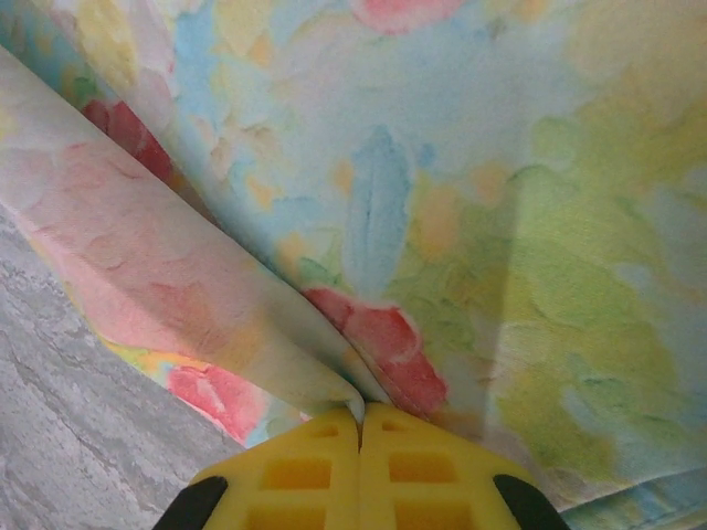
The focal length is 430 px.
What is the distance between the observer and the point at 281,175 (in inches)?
3.82

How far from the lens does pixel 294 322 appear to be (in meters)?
0.10

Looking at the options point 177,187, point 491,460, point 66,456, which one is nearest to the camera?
point 491,460

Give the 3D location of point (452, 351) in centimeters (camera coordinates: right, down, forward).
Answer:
(2.0, 1.7, 8.7)

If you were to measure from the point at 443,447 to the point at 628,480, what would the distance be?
0.04 metres

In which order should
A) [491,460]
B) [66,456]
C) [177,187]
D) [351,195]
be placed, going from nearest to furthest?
[491,460] → [351,195] → [177,187] → [66,456]

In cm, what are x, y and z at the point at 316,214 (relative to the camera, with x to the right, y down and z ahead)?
(-0.8, -1.1, 9.5)

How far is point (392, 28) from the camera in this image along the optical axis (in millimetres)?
79

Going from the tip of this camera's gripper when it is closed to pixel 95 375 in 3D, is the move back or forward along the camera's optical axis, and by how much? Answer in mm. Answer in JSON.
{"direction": "forward", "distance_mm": 51}

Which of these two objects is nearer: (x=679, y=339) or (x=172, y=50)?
(x=679, y=339)

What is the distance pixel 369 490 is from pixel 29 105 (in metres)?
0.12

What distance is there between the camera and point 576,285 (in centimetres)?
7.5

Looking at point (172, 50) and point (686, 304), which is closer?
point (686, 304)

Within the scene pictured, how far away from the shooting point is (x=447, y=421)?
0.09 meters

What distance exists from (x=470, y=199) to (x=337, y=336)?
0.135 ft

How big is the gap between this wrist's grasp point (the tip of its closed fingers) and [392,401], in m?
0.009

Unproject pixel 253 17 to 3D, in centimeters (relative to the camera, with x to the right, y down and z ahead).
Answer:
(-2.2, -5.3, 9.1)

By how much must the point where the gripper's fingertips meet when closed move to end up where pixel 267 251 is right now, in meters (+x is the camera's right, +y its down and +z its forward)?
(-0.022, -0.039, 0.011)

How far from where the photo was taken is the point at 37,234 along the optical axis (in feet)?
0.32

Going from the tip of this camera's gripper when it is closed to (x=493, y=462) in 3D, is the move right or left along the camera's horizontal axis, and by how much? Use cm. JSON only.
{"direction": "right", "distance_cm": 2.1}

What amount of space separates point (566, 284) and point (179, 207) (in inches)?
3.37

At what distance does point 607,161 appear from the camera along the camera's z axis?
6.9cm

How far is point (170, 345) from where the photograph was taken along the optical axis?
9.2cm

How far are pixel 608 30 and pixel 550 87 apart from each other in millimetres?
11

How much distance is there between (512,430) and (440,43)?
0.07m

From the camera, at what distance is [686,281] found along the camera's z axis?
68 millimetres

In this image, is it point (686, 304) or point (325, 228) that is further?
point (325, 228)
